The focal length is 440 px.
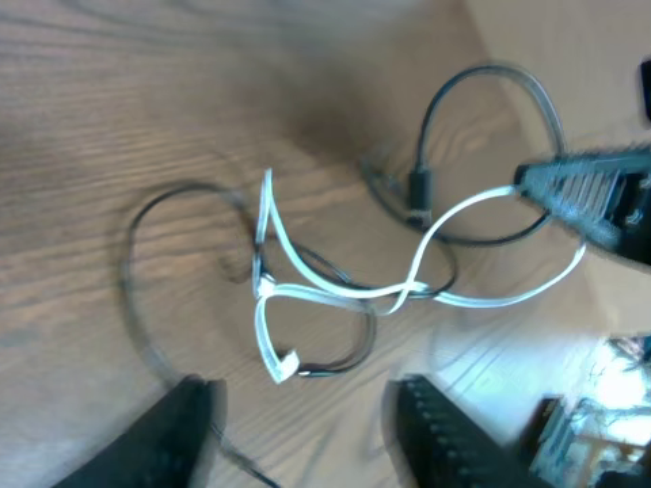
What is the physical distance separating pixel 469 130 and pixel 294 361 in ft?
1.768

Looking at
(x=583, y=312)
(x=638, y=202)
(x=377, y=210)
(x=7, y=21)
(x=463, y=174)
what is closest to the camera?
(x=638, y=202)

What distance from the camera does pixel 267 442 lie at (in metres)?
0.354

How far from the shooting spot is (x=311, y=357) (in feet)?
1.334

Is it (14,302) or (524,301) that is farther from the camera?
(524,301)

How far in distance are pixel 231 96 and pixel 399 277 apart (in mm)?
273

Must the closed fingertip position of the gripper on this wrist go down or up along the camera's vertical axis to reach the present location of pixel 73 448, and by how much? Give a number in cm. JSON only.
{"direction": "down", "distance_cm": 9.4}

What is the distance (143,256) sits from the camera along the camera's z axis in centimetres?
32.8

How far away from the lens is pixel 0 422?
24.6 centimetres

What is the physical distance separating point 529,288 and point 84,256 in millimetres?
666

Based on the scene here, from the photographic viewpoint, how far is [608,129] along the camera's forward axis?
81.4cm

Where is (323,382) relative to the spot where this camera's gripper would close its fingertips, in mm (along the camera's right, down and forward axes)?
(3, 95, 313)

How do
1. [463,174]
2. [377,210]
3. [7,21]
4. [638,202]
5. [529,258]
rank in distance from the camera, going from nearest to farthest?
[638,202]
[7,21]
[377,210]
[463,174]
[529,258]

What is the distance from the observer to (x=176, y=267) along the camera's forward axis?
344 mm

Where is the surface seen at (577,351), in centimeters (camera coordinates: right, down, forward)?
(43.9, 18.9, 78.6)

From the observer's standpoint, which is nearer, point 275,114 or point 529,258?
point 275,114

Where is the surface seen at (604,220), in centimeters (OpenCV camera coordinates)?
(15.6, -1.3, 25.3)

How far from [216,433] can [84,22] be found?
1.129ft

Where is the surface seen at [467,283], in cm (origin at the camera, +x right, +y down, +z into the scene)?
(19.4, 5.5, 61.4)

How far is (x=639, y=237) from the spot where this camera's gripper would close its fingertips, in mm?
237

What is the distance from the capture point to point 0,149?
283mm

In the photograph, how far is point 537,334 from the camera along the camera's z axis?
2.333 ft

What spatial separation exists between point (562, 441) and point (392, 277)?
363 millimetres

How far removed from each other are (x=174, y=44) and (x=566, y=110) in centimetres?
74.7

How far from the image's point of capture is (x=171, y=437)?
0.227ft

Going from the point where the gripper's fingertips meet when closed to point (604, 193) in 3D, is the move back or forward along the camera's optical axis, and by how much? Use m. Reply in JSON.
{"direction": "forward", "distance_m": 0.157}

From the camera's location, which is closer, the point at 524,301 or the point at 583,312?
the point at 524,301
